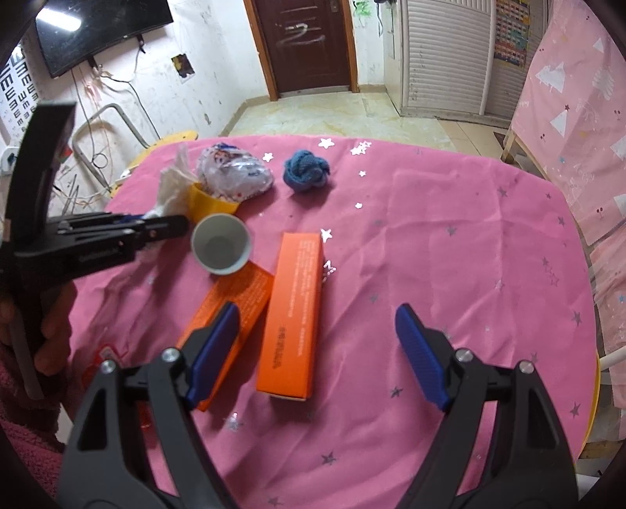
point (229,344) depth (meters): 0.093
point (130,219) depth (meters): 0.152
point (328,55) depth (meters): 1.759
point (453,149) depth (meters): 1.364
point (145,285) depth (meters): 0.165
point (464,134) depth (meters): 1.459
